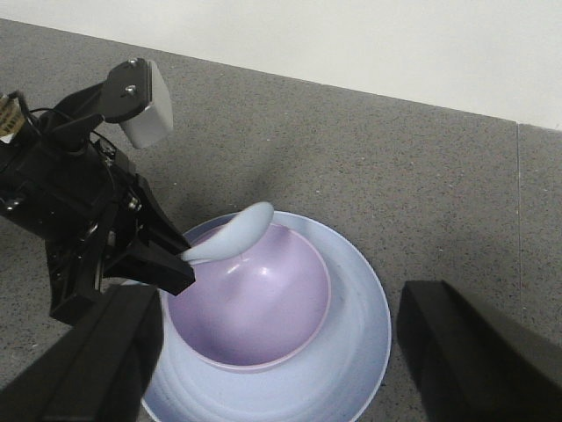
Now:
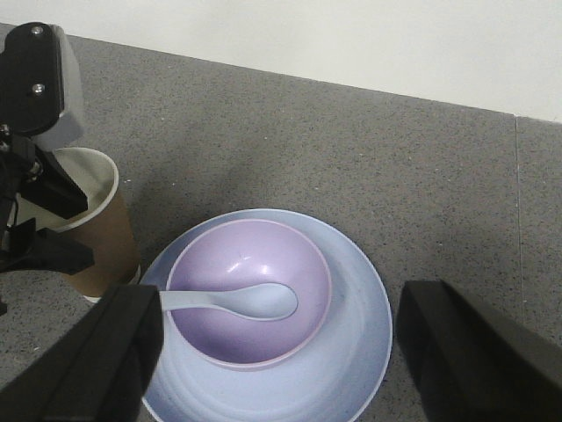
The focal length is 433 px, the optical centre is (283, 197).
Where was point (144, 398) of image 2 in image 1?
[143, 398]
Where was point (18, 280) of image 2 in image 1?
[18, 276]
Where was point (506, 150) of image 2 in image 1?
[507, 157]
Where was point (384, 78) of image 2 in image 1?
[387, 83]
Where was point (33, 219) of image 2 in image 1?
moved
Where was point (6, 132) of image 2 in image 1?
moved
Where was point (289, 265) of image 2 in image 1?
[289, 268]
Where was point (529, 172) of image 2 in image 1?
[530, 180]
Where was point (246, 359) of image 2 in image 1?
[244, 360]
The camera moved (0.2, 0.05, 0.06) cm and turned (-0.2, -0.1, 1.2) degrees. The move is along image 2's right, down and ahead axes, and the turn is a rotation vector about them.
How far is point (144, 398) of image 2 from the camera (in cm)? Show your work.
Same point in image 1: (143, 398)
Lens distortion: small
Without the rotation = (143, 398) rotated by (0.2, 0.1, -1.2) degrees = (148, 399)
Disparity in x = 148 - 144 = 4 px, too small to triangulate
Estimated depth ≈ 32.0 cm
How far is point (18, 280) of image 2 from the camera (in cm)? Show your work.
Same point in image 1: (18, 276)
Lens distortion: small
Without the rotation = (18, 276) rotated by (0.2, 0.1, -1.2) degrees = (21, 280)
Disparity in x = 21 - 18 = 3 px, too small to triangulate
Estimated depth ≈ 41.9 cm
